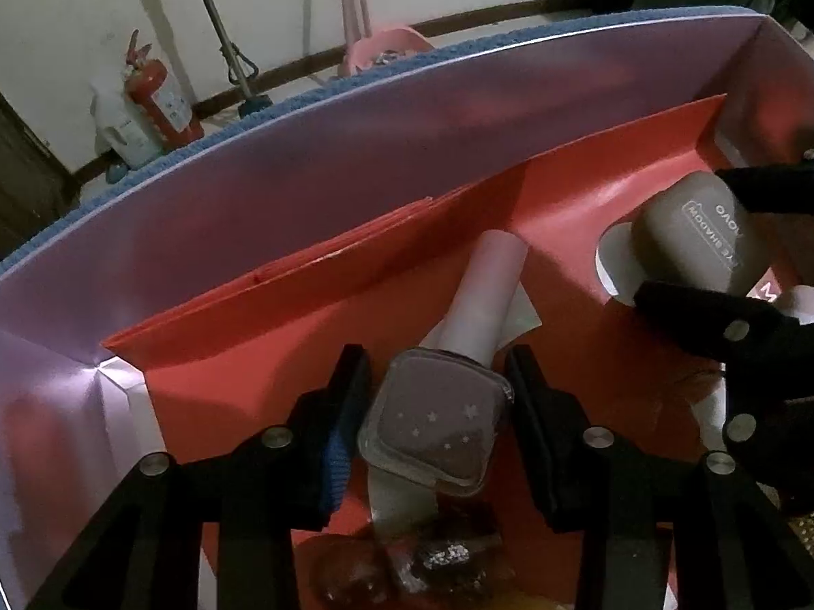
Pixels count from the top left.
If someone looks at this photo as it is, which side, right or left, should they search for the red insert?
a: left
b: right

a

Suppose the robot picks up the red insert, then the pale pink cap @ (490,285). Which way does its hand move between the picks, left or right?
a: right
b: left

a

